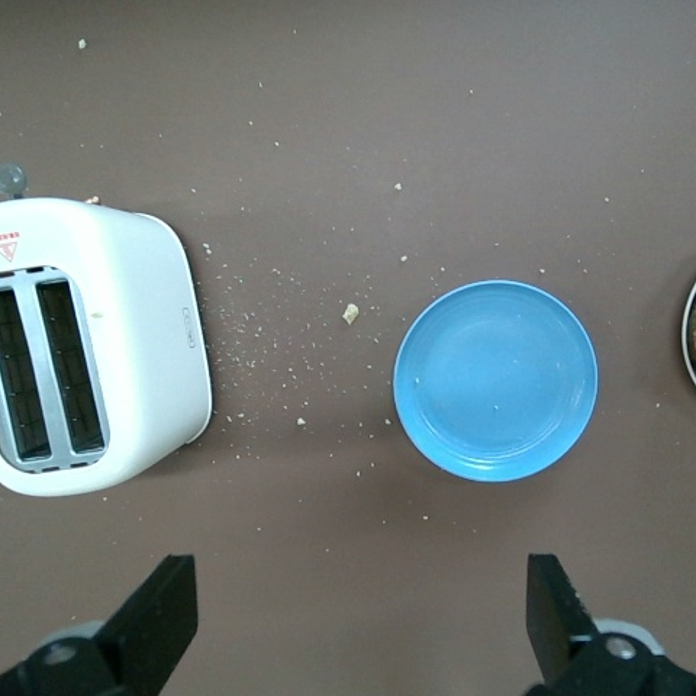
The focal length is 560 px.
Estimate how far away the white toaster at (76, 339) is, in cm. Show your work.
Physical size ≈ 21.2 cm
Edge pixels: (47, 199), (108, 486)
Apparent size = √((108 - 47)² + (486 - 199)²) = 293 px
Distance from the camera = focal length × physical size / apparent size = 560 × 21.2 / 293 = 40.5 cm
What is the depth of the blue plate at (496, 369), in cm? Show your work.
Physical size ≈ 19.9 cm
Edge pixels: (393, 381), (596, 381)
Apparent size = 596 - 393 = 203 px
Distance from the camera = focal length × physical size / apparent size = 560 × 19.9 / 203 = 54.9 cm
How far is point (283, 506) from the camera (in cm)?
58.8
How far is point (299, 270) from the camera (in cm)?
55.8
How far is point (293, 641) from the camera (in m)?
0.607
